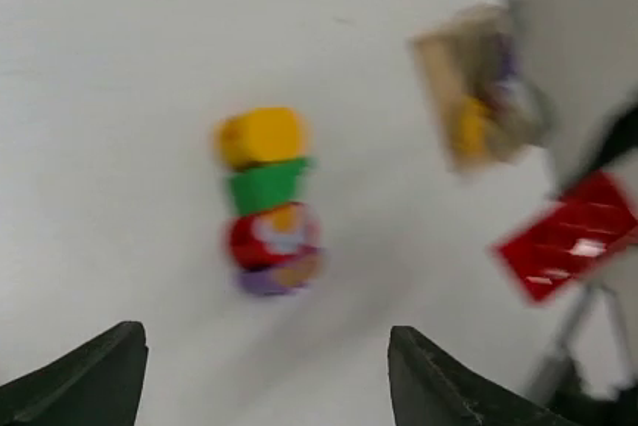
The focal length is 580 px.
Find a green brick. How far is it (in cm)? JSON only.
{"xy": [268, 186], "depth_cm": 40.3}
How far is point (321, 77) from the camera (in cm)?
50.7
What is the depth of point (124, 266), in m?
0.354
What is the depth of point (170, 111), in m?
0.388
